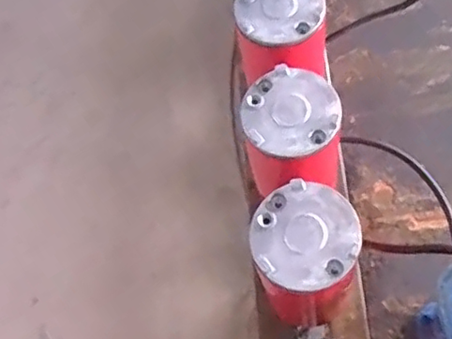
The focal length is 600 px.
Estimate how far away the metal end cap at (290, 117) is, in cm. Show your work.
Endpoints: (239, 111), (342, 111)
Actual size ≈ 7.8 cm
Apparent size = 342 − 239 = 103 px
Depth = focal length × actual size ÷ apparent size = 600 × 7.8 ÷ 103 = 45.4 cm
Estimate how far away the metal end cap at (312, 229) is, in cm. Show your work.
Endpoints: (302, 180), (302, 293)
Actual size ≈ 7.8 cm
Apparent size = 293 − 180 = 113 px
Depth = focal length × actual size ÷ apparent size = 600 × 7.8 ÷ 113 = 41.4 cm
